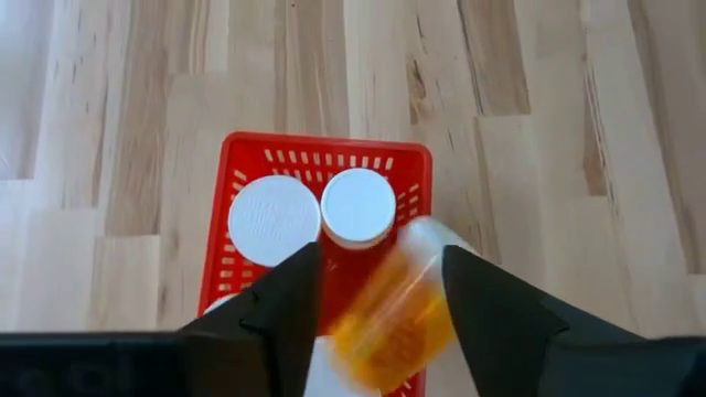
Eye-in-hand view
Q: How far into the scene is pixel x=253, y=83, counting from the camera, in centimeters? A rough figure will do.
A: approx. 26 centimeters
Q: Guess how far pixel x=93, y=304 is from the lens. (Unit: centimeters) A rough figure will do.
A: approx. 23 centimeters
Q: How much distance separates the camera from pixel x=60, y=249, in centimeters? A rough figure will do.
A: approx. 24 centimeters
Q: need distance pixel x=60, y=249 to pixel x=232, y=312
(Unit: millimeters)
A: approx. 249 millimeters
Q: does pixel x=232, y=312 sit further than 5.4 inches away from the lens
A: no
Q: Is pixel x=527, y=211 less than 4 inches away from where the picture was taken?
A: no
